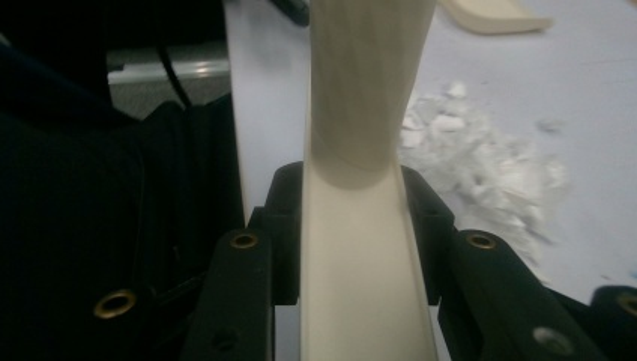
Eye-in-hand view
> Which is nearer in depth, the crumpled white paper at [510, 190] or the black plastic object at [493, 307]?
Closer: the black plastic object
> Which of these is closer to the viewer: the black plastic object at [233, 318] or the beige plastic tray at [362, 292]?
That would be the black plastic object.
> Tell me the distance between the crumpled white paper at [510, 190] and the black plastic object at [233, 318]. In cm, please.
Estimated: 22.2 cm.
